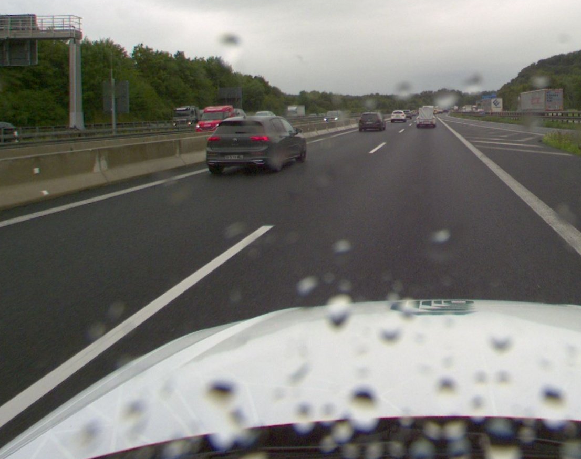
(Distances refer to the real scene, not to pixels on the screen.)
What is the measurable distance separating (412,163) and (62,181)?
8.29m

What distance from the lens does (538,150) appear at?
1670 cm

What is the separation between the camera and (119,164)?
1317cm

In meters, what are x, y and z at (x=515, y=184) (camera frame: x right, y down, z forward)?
(4.46, -0.77, 9.58)

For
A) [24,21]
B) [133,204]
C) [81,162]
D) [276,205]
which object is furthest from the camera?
[24,21]

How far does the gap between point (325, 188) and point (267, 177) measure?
7.91ft

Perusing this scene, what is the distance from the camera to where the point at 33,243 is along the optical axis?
7227mm

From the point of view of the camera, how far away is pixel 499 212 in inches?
277

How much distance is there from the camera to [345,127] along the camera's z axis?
4163 cm

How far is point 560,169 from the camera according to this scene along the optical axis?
11332 millimetres

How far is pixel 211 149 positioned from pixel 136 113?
3005 inches

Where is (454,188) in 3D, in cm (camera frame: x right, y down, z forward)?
(312, -69, 947)

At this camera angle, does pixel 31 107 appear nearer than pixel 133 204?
No

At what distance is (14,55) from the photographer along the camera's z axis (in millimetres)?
40136

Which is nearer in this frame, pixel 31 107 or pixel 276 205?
pixel 276 205

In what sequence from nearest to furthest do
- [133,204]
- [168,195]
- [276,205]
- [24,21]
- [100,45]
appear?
[276,205] < [133,204] < [168,195] < [24,21] < [100,45]

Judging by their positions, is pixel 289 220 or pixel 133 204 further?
pixel 133 204

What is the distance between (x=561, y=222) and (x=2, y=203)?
348 inches

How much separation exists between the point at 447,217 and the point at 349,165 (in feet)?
25.4

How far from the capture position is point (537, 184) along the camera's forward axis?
9274 mm

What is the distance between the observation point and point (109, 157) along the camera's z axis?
12.8 metres

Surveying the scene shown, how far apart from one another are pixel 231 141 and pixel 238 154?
333 mm

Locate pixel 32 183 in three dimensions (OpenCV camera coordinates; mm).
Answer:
(-4418, -950, 10716)
